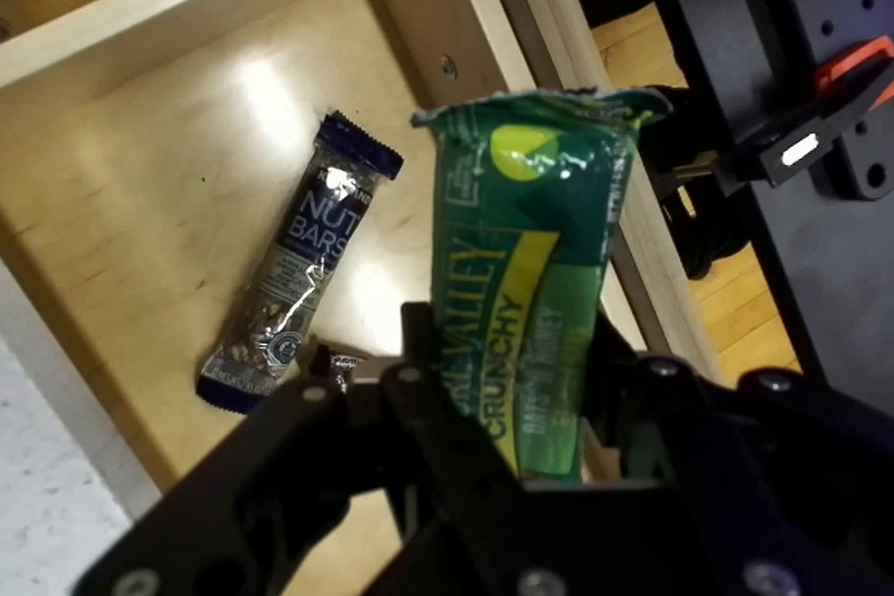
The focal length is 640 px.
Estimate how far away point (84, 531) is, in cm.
18.1
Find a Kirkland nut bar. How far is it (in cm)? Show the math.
Location: (354, 160)
Endpoints: (229, 409), (366, 134)
Size in the image = sqrt((366 - 229)**2 + (409 - 134)**2) = 307 px
Actual size ~ 15.7 cm
Depth = focal length * actual size / size in the image = 640 * 15.7 / 307 = 32.7 cm
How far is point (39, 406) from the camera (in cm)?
17.4
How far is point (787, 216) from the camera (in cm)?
31.6
